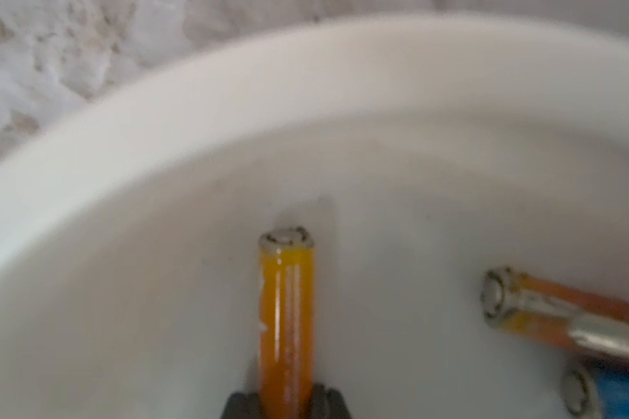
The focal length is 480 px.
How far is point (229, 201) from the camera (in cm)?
9.5
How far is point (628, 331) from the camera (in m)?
0.09
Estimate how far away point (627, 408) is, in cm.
8.6
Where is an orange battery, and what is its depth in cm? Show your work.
Location: (285, 245)
Edges: (259, 355), (312, 356)
Size in pixels = sqrt((312 - 259)**2 + (356 - 355)**2) = 53 px
Actual size ~ 1.0 cm
Distance from the camera = focal length * actual size / size in pixels = 480 * 1.0 / 53 = 9.1 cm
